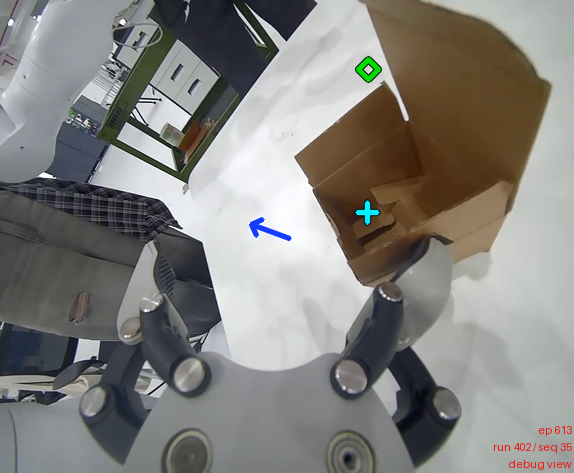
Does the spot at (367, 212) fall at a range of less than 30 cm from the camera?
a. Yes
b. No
a. Yes
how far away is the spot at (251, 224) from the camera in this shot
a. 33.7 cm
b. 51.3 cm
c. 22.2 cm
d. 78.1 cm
a. 33.7 cm
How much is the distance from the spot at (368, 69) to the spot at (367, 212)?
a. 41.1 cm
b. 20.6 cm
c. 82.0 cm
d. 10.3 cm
b. 20.6 cm
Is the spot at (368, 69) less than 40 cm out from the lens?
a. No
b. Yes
b. Yes
